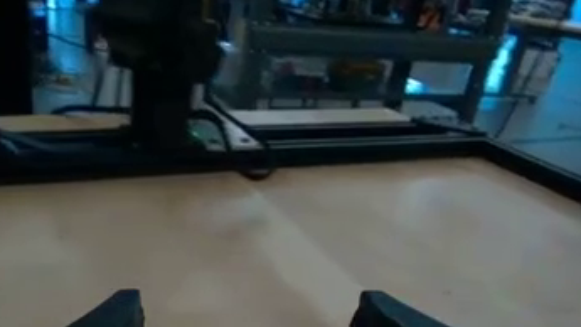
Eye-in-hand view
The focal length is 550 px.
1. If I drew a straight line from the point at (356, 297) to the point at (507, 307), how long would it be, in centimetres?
9.5 centimetres
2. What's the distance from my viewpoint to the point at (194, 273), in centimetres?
33.1 centimetres
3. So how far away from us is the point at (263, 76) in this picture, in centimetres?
232.6 centimetres
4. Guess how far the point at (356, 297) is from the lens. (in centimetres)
33.8 centimetres
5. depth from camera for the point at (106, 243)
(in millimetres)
348 millimetres
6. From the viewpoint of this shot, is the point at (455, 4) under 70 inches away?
no
